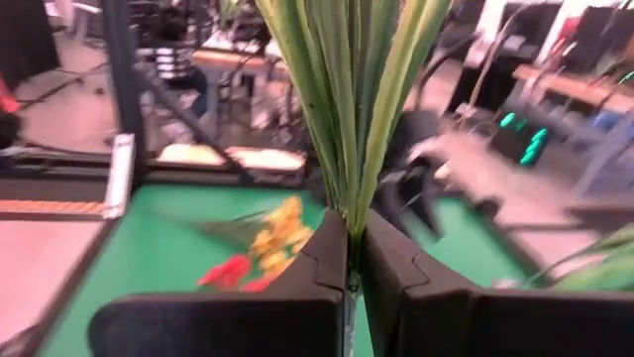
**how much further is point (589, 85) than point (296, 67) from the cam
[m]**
by 2.66 meters

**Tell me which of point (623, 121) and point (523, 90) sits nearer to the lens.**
Looks like point (623, 121).

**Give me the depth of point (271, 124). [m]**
Maybe 2.75 meters.

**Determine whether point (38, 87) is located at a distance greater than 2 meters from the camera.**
Yes

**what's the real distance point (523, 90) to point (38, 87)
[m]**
I'd say 4.77 meters.

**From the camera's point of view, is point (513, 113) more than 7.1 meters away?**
No

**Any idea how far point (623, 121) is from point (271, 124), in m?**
The distance is about 2.80 meters.

